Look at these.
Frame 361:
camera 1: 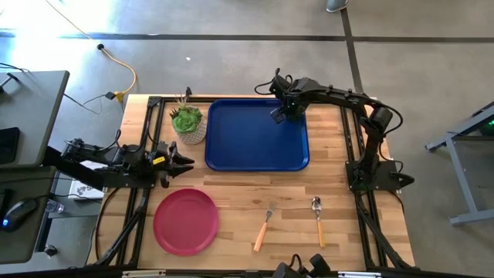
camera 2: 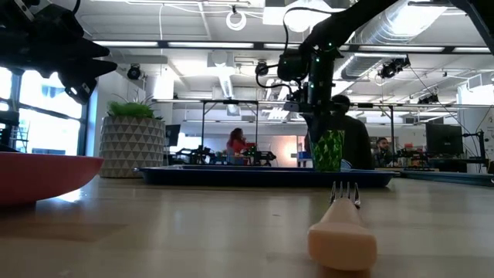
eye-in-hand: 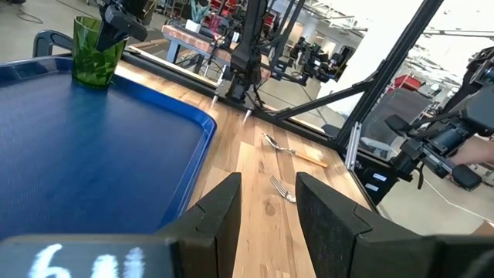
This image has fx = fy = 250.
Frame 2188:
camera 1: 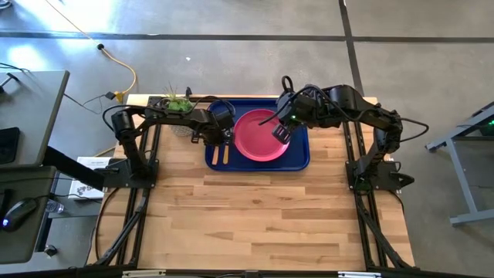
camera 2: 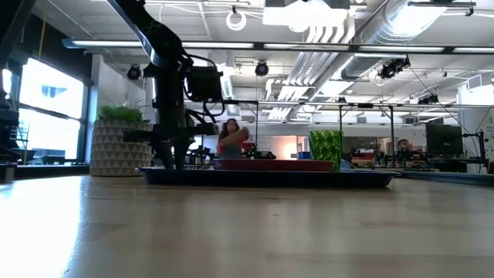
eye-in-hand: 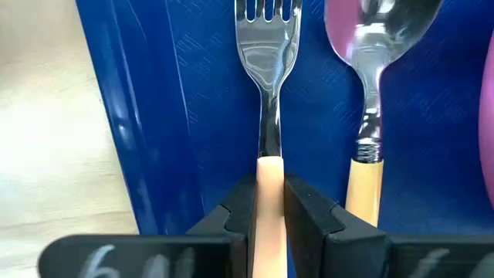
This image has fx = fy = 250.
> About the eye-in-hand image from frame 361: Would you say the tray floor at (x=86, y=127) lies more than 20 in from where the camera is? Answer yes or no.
no
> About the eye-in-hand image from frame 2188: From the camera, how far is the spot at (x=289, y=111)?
approximately 4.2 in
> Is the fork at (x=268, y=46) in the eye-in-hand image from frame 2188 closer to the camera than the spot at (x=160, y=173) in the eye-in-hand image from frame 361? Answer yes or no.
yes
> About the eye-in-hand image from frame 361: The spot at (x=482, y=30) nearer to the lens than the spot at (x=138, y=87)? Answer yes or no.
no
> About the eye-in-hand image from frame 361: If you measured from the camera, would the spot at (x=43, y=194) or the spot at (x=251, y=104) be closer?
the spot at (x=43, y=194)
